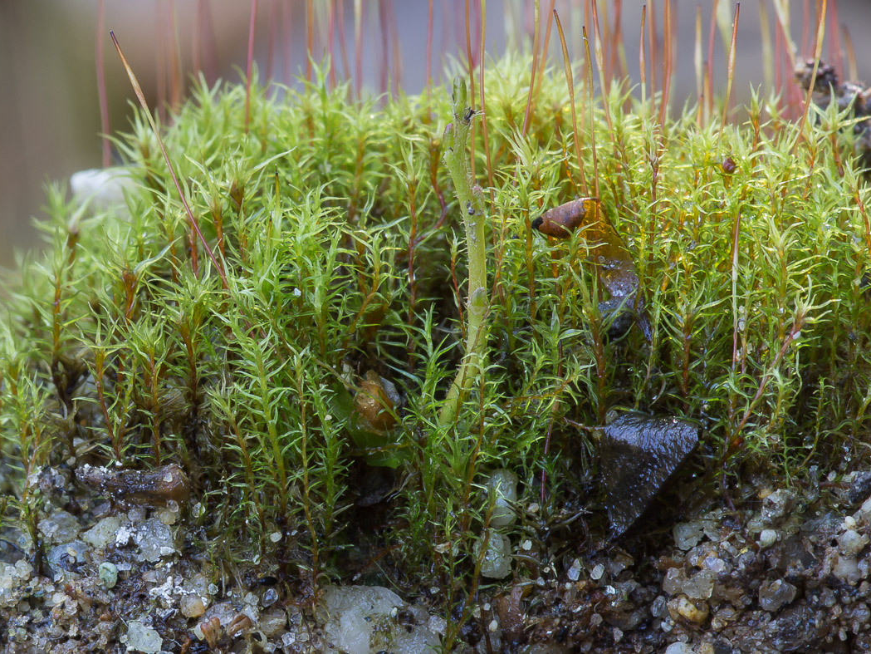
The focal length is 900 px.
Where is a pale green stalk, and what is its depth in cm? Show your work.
Position in the image: (473, 252)
Opposite edges: (455, 419), (464, 79)
Size in the image = sqrt((464 - 455)^2 + (419 - 79)^2) = 340 px
Physical size: about 1.4 cm
Distance = focal length * physical size / size in the image = 900 * 1.4 / 340 = 3.7 cm
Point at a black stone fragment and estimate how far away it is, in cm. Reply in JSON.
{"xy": [639, 461], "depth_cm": 3.7}
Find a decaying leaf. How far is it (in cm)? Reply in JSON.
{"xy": [601, 258], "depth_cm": 4.1}
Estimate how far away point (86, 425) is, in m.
0.04
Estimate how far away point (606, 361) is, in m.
0.04
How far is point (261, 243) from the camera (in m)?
0.04
